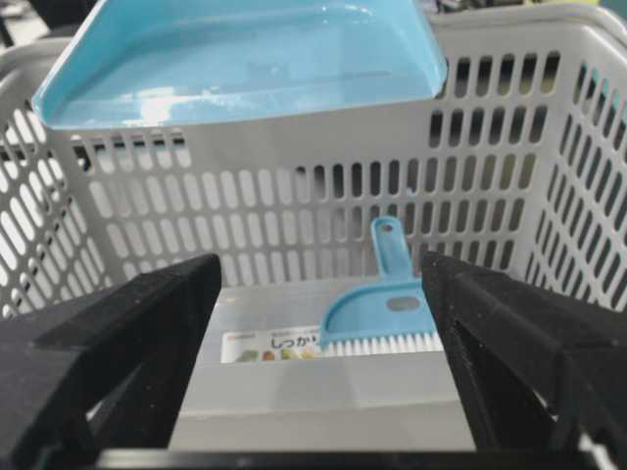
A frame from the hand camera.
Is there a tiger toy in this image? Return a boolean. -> False
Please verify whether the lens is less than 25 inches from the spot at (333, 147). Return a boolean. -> True
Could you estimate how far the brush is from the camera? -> About 16.8 inches
